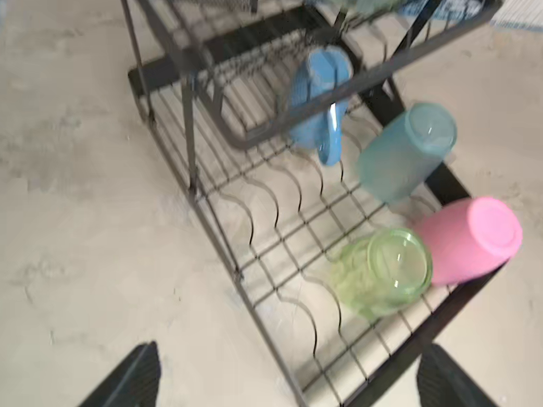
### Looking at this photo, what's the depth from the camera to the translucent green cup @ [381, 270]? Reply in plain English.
The depth of the translucent green cup @ [381, 270] is 32.0 cm.

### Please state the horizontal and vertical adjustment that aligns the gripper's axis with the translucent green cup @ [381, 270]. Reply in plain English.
To line the gripper up with the translucent green cup @ [381, 270] in its own frame, it should move 8.3 cm to the right and 13.7 cm down.

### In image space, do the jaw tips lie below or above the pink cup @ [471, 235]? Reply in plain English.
In the picture, the jaw tips are below the pink cup @ [471, 235].

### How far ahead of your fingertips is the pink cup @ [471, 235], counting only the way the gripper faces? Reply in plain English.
In the pointing direction, the distance still to close between the jaws and the pink cup @ [471, 235] is 21.3 cm.

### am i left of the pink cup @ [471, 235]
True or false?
True.

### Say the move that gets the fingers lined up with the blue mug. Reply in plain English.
Getting the TCP in line with the blue mug takes 3.8 cm to the right and 0.3 cm up.

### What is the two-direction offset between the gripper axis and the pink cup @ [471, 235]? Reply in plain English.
In the tool frame, pointing the fingers straight at the pink cup @ [471, 235] calls for a shift of 17.7 cm to the right and 12.4 cm down.

